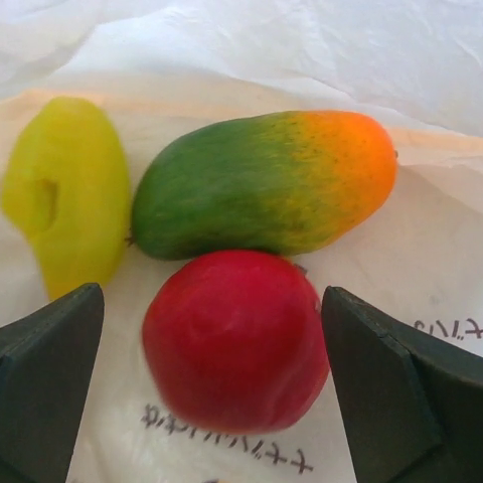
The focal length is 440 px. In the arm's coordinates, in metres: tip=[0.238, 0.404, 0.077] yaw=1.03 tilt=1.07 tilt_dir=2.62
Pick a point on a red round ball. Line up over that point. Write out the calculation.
Red round ball: pixel (236, 341)
Where the gripper would land: (212, 296)
Offset right in the picture ≈ 0.008 m
Offset up in the picture ≈ -0.016 m
Picture right, in the arm's axes = (cos(yaw), sin(yaw)) = (cos(1.03), sin(1.03)) = (0.515, 0.857)
Picture up, in the arm's axes = (-sin(yaw), cos(yaw)) = (-0.857, 0.515)
Move = offset right · picture right + offset up · picture up = 0.008 · (0.515, 0.857) + (-0.016) · (-0.857, 0.515) = (0.018, -0.001) m
Goal = tip + move = (0.238, 0.404) + (0.018, -0.001) = (0.256, 0.403) m
Length of the move = √(0.018² + (-0.001)²) = 0.018 m
Lined up before the move (within 0.02 m)? 0.018 < 0.02, so yes
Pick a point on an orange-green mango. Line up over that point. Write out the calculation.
Orange-green mango: pixel (263, 183)
Where the gripper would land: (212, 296)
Offset right in the picture ≈ 0.019 m
Offset up in the picture ≈ 0.045 m
Picture right, in the arm's axes = (cos(yaw), sin(yaw)) = (cos(1.03), sin(1.03)) = (0.515, 0.857)
Picture up, in the arm's axes = (-sin(yaw), cos(yaw)) = (-0.857, 0.515)
Move = offset right · picture right + offset up · picture up = 0.019 · (0.515, 0.857) + 0.045 · (-0.857, 0.515) = (-0.029, 0.039) m
Goal = tip + move = (0.238, 0.404) + (-0.029, 0.039) = (0.209, 0.443) m
Length of the move = √((-0.029)² + 0.039²) = 0.049 m
Lined up before the move (within 0.02 m)? 0.049 ≥ 0.02, so no
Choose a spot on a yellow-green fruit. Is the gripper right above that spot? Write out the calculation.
Yellow-green fruit: pixel (67, 192)
Where the gripper would land: (212, 296)
Offset right in the picture ≈ -0.062 m
Offset up in the picture ≈ 0.045 m
Picture right, in the arm's axes = (cos(yaw), sin(yaw)) = (cos(1.03), sin(1.03)) = (0.515, 0.857)
Picture up, in the arm's axes = (-sin(yaw), cos(yaw)) = (-0.857, 0.515)
Move = offset right · picture right + offset up · picture up = -0.062 · (0.515, 0.857) + 0.045 · (-0.857, 0.515) = (-0.070, -0.030) m
Goal = tip + move = (0.238, 0.404) + (-0.070, -0.030) = (0.168, 0.374) m
Length of the move = √((-0.070)² + (-0.030)²) = 0.076 m
Lined up (within 0.02 m)? 0.076 ≥ 0.02, so no
